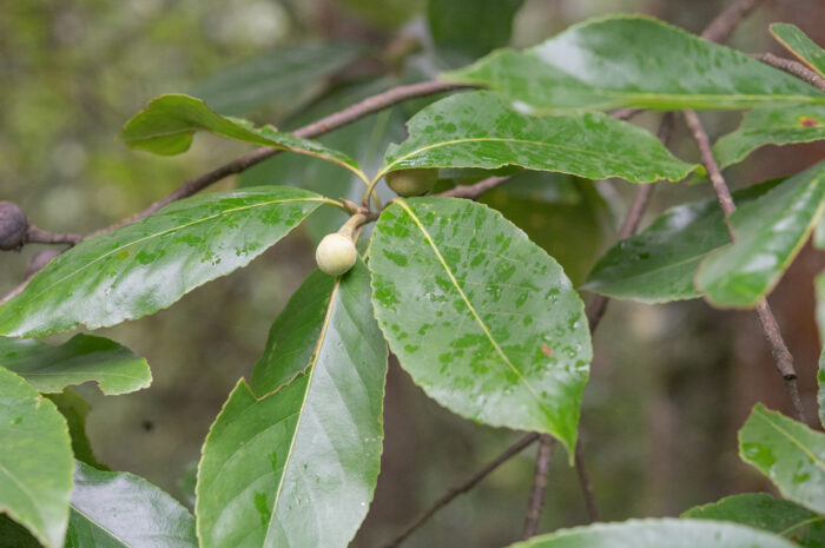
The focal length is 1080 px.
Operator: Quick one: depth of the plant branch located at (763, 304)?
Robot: 29.6 centimetres
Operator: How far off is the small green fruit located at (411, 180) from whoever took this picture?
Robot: 31.6 centimetres
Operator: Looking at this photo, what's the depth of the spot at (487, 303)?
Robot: 27.7 centimetres
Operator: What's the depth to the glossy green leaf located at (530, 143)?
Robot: 31.1 centimetres
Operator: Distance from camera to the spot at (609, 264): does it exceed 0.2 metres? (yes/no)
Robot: yes
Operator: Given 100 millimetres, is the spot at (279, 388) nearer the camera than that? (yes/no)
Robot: no
